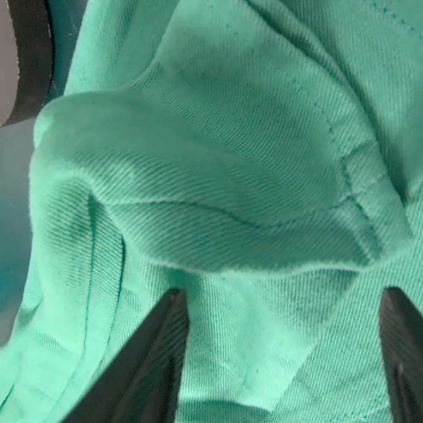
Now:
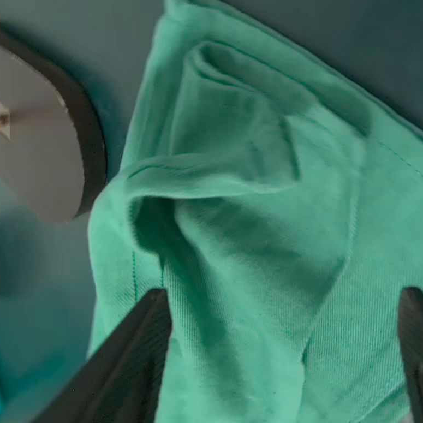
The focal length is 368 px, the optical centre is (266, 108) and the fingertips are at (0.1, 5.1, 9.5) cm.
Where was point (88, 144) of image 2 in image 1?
[27, 25]
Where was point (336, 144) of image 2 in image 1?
[412, 49]
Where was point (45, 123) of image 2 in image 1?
out of view
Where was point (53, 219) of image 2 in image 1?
out of view
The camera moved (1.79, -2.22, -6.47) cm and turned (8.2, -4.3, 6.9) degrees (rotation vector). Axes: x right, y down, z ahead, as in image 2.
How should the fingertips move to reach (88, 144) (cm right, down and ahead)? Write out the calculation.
Same point in image 1: (27, 25)
Lens distortion: small, but non-square pixels can throw off triangulation
Estimated depth ≈ 26.5 cm
Right of the camera ≈ -12.8 cm
Down from the camera ≈ 2.4 cm
From the fingertips = (right, down, depth) − fingertips = (-12.8, 2.4, 26.5) − (0.1, 5.1, 9.5) = (-12.9, -2.7, 17.0) cm
If I closed now, would that point be between the fingertips? no
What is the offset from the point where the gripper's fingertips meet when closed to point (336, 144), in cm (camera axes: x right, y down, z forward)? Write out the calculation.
Same point in image 1: (412, 49)
Lens distortion: small
Corrected for the turn = (412, 49) rotated by (-8.2, 4.3, -6.9) degrees = (437, 82)
Shift in x = 437 − 336 = 101 px
Pixels from centre = 437 − 266 = 171 px
Depth = (focal length × move right − pixels from centre × move ahead) / shift = (368 × 1.79 − 171 × (-6.47)) / 101 = (658.72 − (-1106.37)) / 101 = 1765.09 / 101 = 17.5 cm
Right of the camera = (x − centre x) × depth / focal length = (336 − 266) × 17.5 / 368 = 3.3 cm
Down from the camera = (y − centre y) × depth / focal length = (144 − 108) × 17.5 / 368 = 1.7 cm
From the fingertips = (right, down, depth) − fingertips = (3.3, 1.7, 17.5) − (0.1, 5.1, 9.5) = (3.2, -3.4, 8.0) cm
If I closed now, would that point be between the fingertips? no
